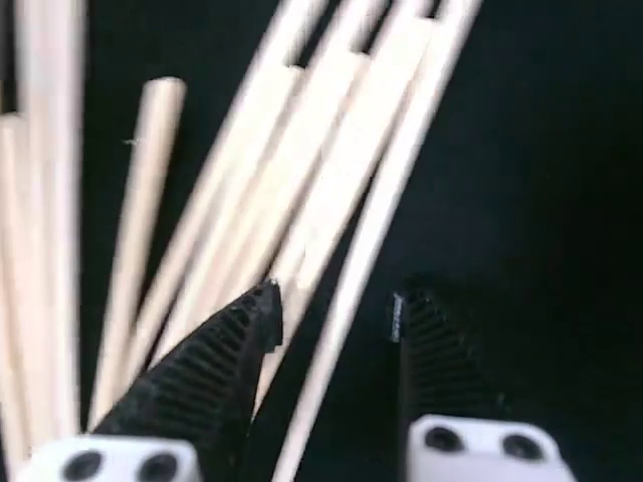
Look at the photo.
Q: checking depth order, point 52,100 or point 385,390 nearer the camera?
A: point 52,100
Q: Distance of point 164,142 from the lens? In centimeters, please.
A: 11.7 cm
Q: Given point 429,132 and point 216,414, return the one closer to the camera.
A: point 216,414
Q: Let me know whether point 96,216 is farther from the camera than 27 cm. Write 1 for yes and 0 for no.
A: 0
Q: how far away is point 111,205 from the camera in this shot
In centimeters, please.
A: 12.3 cm
Q: how far is point 385,390 from point 429,132 in real life
In centimeters, please.
A: 7.6 cm
Q: Compute the norm of the vector from point 164,142 to point 111,205. In centimeters, please.
A: 2.4 cm
Q: how far apart point 52,100 and point 96,216
In centimeters, please.
A: 3.1 cm
